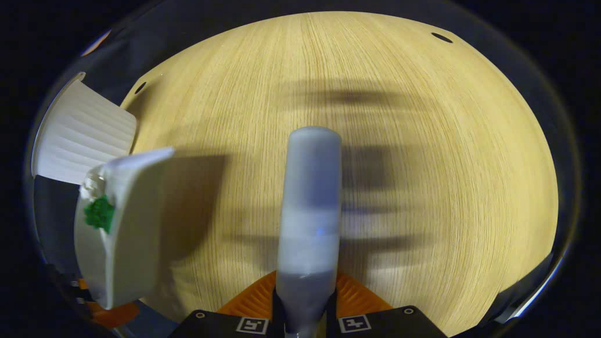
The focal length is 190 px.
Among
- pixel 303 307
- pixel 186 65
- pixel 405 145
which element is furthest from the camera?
pixel 186 65

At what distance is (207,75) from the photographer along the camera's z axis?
19.0 centimetres

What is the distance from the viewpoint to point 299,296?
0.078 metres

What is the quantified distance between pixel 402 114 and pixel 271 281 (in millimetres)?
181

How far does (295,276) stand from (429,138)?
160 millimetres

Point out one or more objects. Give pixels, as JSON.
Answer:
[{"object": "broom", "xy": [310, 219]}, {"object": "wooden desktop", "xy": [390, 167]}]

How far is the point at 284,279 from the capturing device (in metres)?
0.084

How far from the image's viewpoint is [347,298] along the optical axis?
76 mm

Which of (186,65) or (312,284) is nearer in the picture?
(312,284)

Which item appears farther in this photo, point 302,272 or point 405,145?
point 405,145

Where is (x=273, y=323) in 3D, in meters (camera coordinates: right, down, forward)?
(-0.012, 0.079, 0.055)

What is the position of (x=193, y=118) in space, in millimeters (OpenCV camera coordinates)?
(-116, -67, 173)

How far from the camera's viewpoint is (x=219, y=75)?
0.184 m

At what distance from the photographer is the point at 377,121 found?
0.143 m

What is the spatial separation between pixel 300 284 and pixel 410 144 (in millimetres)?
142

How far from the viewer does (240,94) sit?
0.169 metres

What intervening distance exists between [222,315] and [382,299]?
3.31 inches

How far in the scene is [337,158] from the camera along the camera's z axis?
0.105m
